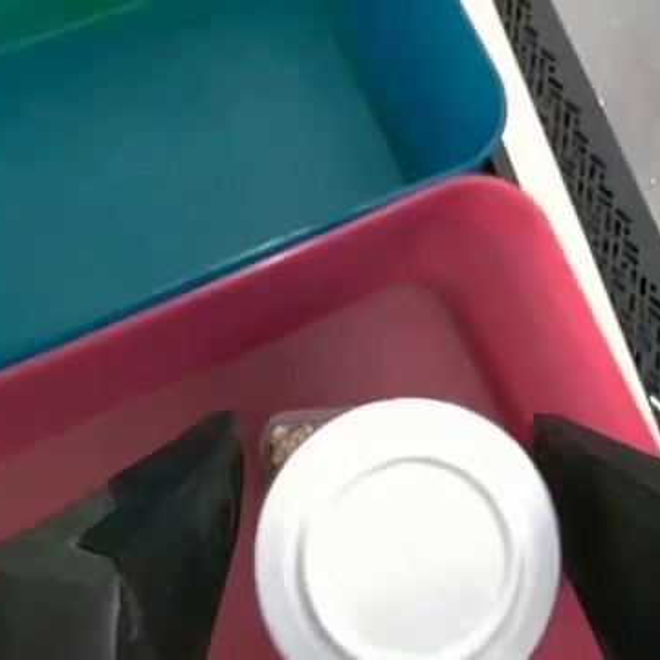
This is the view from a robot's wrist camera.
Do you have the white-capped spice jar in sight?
Yes.
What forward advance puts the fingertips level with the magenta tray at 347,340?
~8.3 centimetres.
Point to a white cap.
294,552
